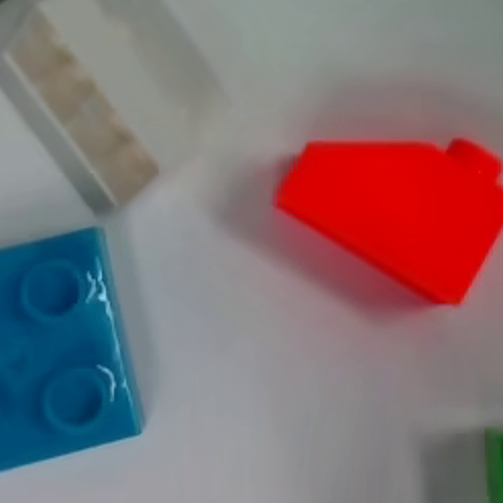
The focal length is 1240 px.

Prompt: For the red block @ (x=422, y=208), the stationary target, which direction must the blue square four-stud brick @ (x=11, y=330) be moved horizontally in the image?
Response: right

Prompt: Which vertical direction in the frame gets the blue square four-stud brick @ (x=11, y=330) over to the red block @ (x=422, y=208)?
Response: up

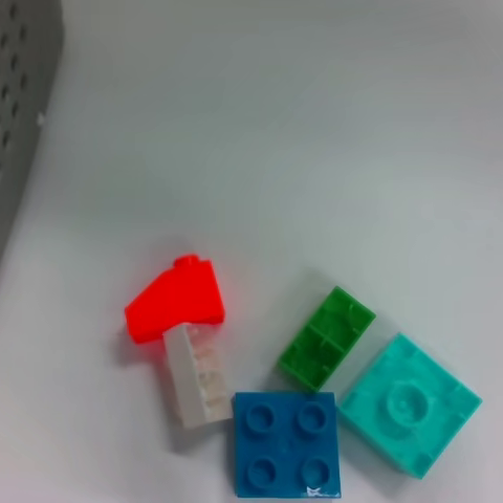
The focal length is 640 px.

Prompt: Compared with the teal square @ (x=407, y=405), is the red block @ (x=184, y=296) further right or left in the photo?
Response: left

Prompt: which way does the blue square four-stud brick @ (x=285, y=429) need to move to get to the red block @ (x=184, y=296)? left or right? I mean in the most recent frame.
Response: left

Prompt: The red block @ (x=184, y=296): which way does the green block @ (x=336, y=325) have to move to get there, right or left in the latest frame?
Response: left

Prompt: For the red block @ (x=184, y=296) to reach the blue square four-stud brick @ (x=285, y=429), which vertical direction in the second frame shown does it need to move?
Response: down

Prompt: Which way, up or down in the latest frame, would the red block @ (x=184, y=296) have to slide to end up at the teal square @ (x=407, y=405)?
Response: down

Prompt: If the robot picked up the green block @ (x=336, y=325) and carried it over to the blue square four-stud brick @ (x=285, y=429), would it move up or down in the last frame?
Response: down

